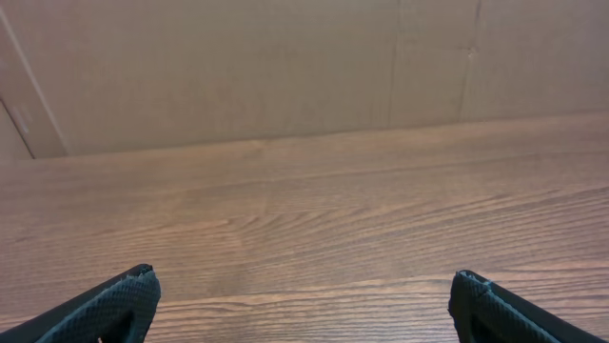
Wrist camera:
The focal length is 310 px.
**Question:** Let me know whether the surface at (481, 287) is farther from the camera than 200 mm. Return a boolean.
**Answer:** false

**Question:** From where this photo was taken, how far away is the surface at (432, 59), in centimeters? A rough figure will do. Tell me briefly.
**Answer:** The surface at (432, 59) lies at roughly 56 cm from the camera.

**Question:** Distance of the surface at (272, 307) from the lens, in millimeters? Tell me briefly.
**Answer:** The depth of the surface at (272, 307) is 281 mm.

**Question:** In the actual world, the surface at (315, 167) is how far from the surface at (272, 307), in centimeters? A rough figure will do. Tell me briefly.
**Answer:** The surface at (315, 167) and the surface at (272, 307) are 26 cm apart.

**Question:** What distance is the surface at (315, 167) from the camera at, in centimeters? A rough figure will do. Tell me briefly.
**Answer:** The surface at (315, 167) appears at a camera distance of 50 cm.

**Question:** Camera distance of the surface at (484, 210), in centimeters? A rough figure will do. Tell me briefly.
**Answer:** The estimated depth of the surface at (484, 210) from the camera is 38 cm.

